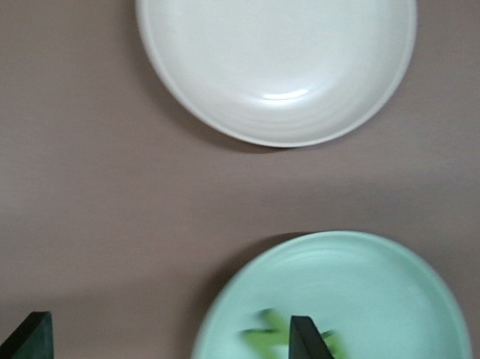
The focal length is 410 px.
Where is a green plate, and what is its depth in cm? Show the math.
Position in the image: (388, 317)
Edges: (195, 347), (456, 302)
Size in pixels = sqrt((456 - 195)^2 + (347 - 302)^2) = 265 px
Physical size: about 18.8 cm
Distance = focal length * physical size / size in pixels = 410 * 18.8 / 265 = 29.1 cm
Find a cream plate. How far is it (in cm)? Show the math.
Position in the image: (278, 31)
Edges: (142, 37), (413, 37)
Size in pixels = 413 - 142 = 271 px
Physical size: about 19.7 cm
Distance = focal length * physical size / size in pixels = 410 * 19.7 / 271 = 29.8 cm
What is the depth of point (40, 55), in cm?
28.2
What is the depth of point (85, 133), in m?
0.284
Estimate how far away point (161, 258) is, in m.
0.287
